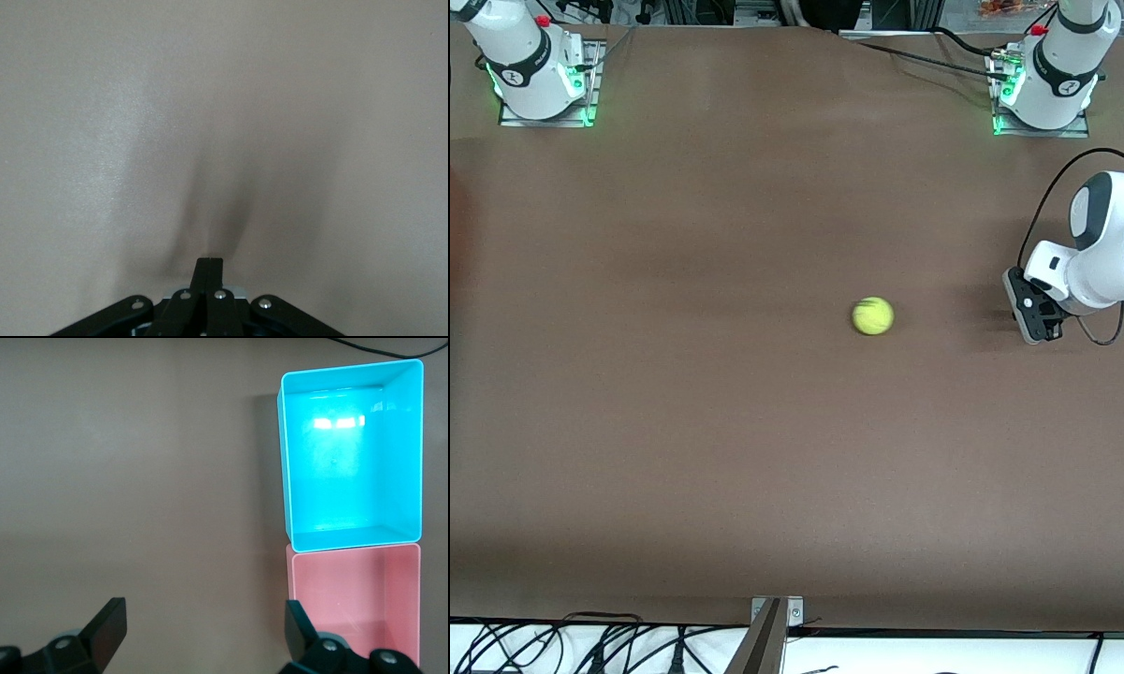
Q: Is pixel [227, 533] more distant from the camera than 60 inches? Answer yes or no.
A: no
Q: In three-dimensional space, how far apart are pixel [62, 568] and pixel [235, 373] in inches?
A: 22.9 inches
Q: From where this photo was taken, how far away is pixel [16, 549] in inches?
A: 24.3 inches
